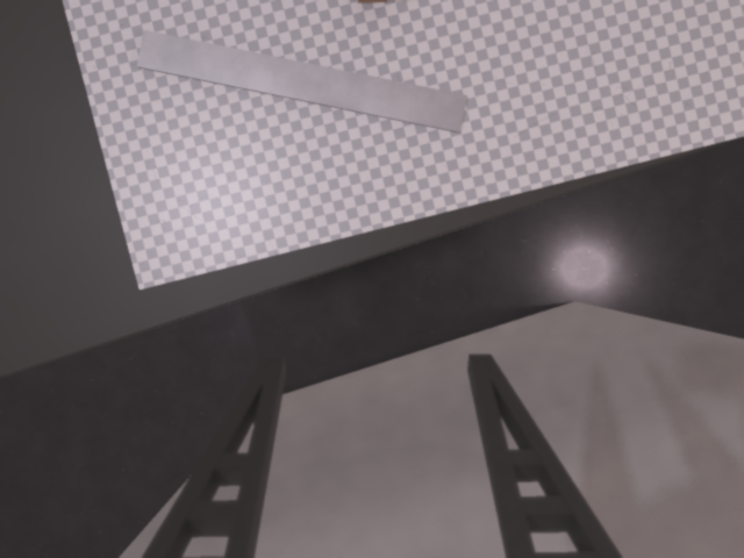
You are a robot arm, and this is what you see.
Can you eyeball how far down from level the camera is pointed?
around 88°
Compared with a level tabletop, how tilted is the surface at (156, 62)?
around 0°
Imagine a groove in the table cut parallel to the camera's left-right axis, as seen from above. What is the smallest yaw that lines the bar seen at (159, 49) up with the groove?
around 12°
